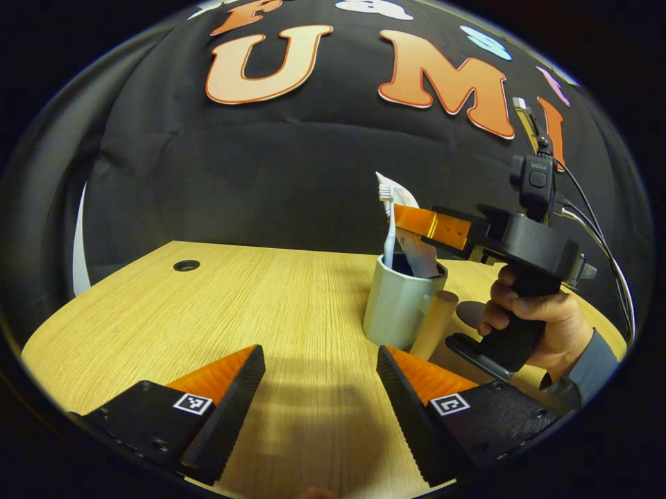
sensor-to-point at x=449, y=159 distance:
43.2 cm.
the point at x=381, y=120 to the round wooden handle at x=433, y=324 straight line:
44.4 cm.
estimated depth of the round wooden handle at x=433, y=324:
17.6 cm.
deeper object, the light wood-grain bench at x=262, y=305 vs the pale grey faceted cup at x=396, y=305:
The light wood-grain bench.
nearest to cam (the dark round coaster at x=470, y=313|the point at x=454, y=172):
The dark round coaster at x=470, y=313.
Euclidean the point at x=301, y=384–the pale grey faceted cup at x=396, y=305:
13.4 cm.
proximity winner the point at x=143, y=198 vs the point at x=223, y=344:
The point at x=223, y=344.
